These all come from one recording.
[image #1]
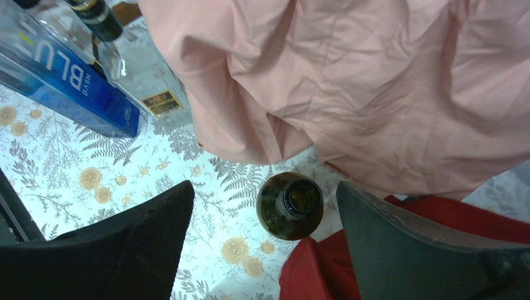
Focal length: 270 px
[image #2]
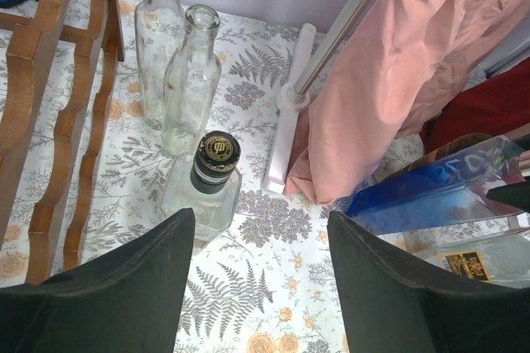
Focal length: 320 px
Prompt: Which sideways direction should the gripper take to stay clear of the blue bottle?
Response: left

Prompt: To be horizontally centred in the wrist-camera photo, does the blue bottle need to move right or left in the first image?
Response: right

